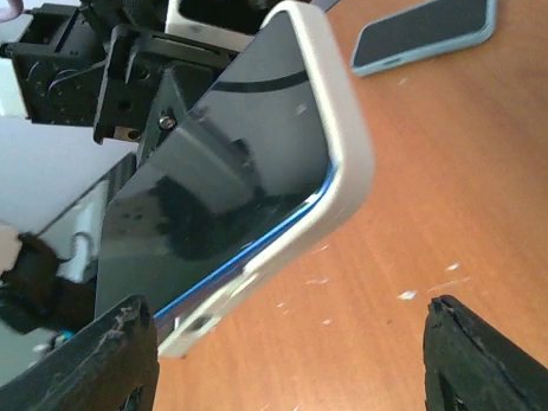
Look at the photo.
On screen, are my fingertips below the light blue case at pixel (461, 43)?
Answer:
yes
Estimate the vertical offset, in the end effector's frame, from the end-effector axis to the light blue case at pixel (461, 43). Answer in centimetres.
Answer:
down 3.5
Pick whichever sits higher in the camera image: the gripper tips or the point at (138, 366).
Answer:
the gripper tips
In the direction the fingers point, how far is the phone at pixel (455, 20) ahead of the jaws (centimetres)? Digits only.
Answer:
38.7
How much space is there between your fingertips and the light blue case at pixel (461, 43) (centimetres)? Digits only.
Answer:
39.7
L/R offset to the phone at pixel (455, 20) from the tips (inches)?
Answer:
right 6.3
